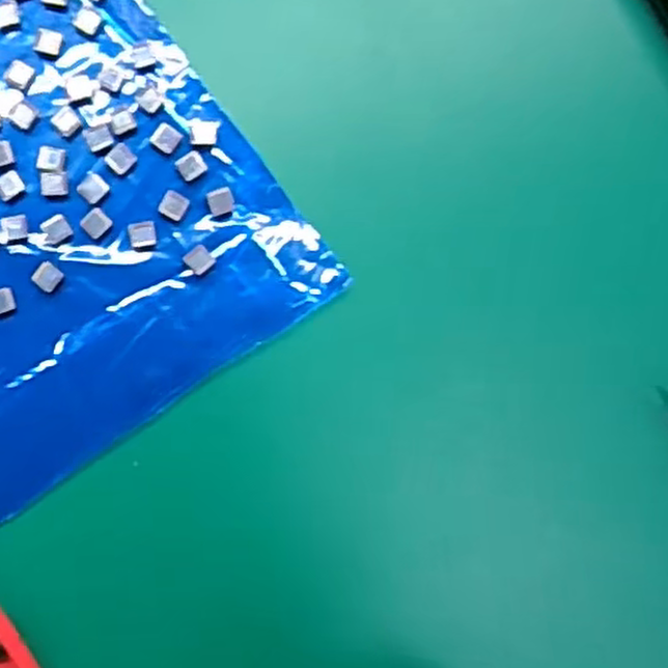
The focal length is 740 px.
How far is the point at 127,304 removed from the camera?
0.188 meters

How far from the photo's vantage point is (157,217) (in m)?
0.192

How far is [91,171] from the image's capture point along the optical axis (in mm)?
189

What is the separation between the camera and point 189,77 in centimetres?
19.7

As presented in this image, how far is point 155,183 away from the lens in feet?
0.631

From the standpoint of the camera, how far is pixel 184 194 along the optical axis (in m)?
0.194

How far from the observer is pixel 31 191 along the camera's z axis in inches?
7.31

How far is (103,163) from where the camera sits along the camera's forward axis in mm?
190

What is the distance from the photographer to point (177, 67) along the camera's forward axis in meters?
0.197
